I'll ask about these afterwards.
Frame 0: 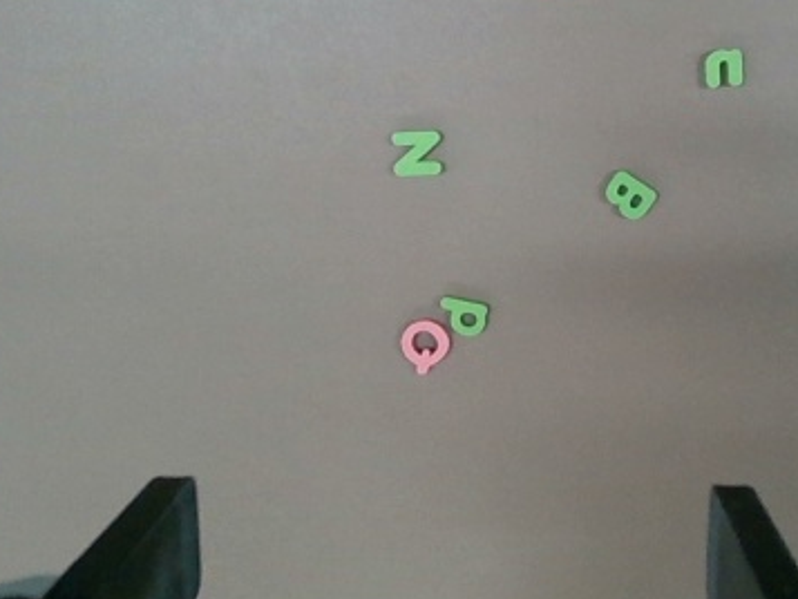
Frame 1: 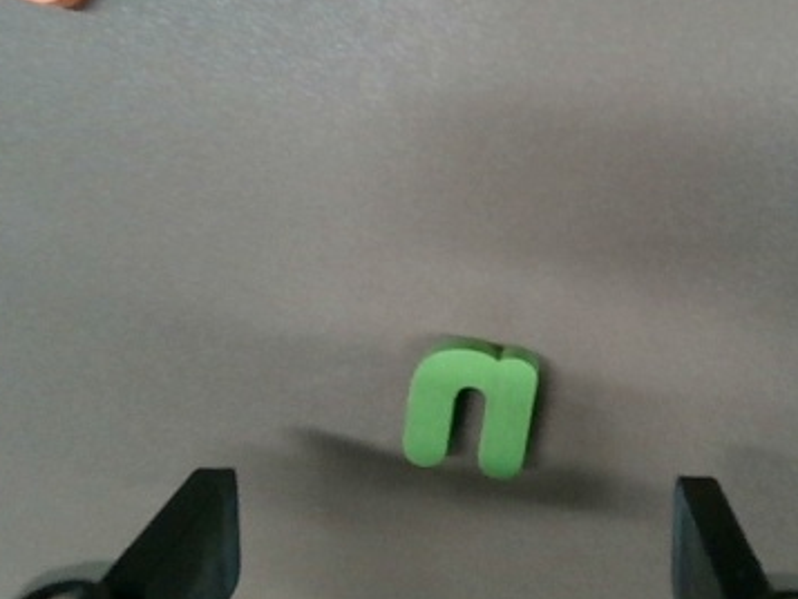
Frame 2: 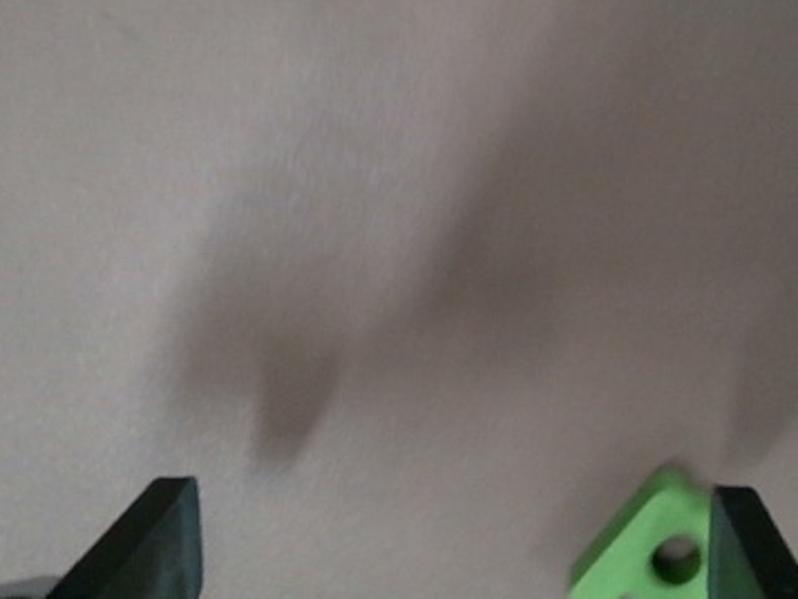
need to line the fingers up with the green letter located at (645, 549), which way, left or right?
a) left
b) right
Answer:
b
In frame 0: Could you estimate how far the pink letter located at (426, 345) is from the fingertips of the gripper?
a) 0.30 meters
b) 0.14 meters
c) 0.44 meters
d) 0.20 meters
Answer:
c
